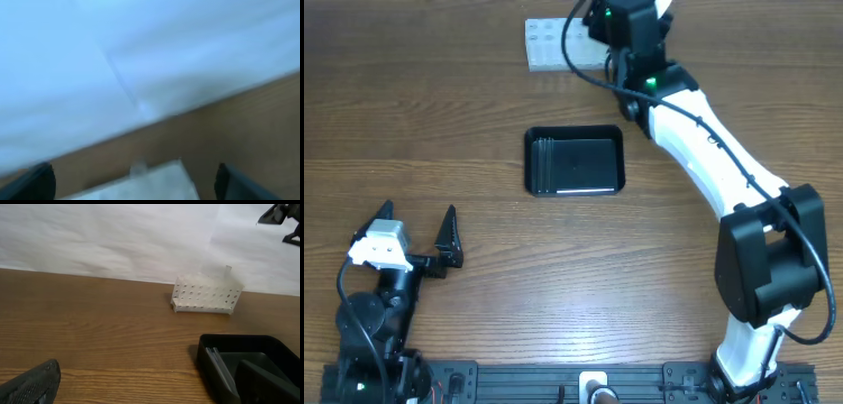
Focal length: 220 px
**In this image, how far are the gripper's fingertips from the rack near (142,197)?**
6.5 inches.

